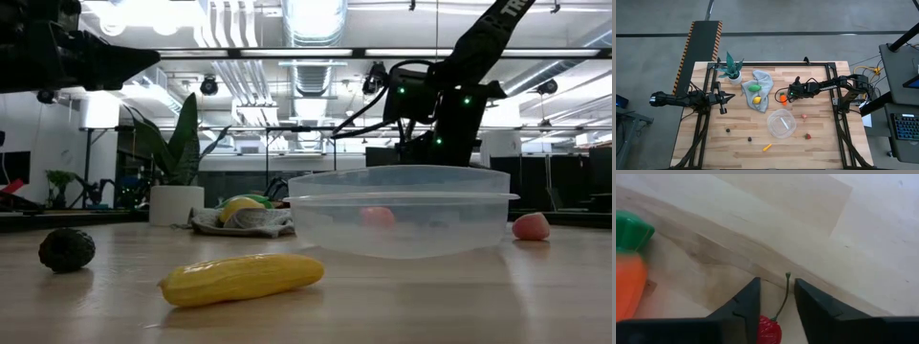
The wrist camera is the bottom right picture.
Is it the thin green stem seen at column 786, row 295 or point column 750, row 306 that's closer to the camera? point column 750, row 306
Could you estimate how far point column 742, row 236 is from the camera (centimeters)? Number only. 11.6
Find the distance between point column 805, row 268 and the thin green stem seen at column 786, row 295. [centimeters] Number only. 2.6
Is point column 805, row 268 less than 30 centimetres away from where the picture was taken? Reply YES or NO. YES
